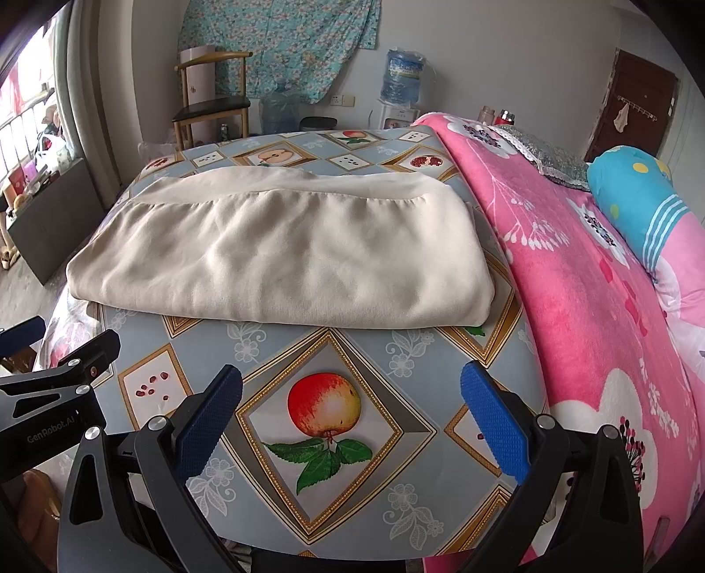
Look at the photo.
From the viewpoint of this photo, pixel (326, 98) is 155.9cm away.
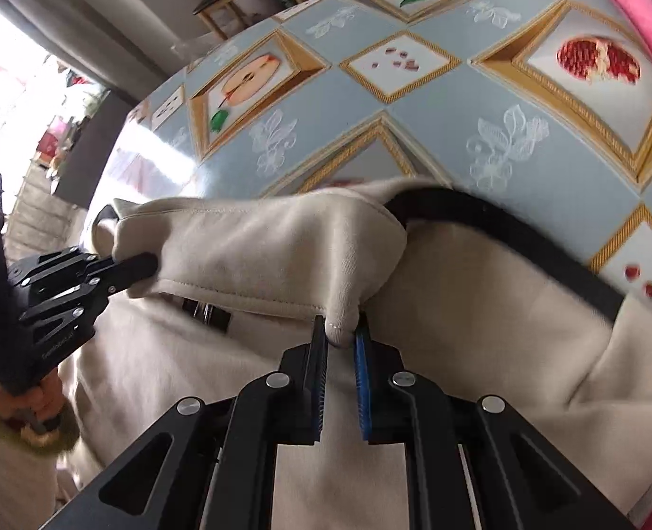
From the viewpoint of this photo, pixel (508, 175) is 11.8cm away.
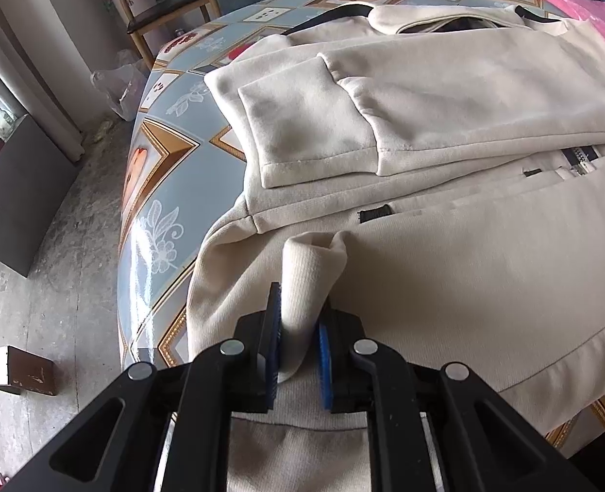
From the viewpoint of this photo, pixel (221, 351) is 8.0cm away.
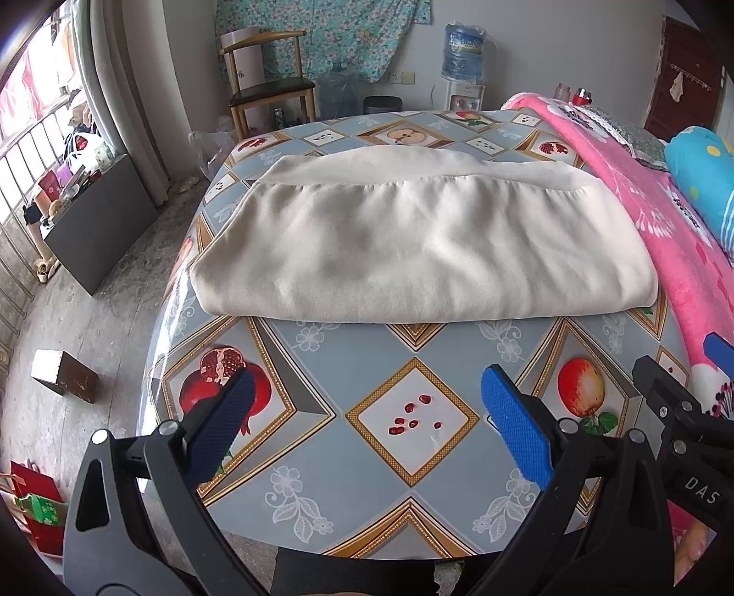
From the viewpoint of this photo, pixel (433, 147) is 42.0cm away.
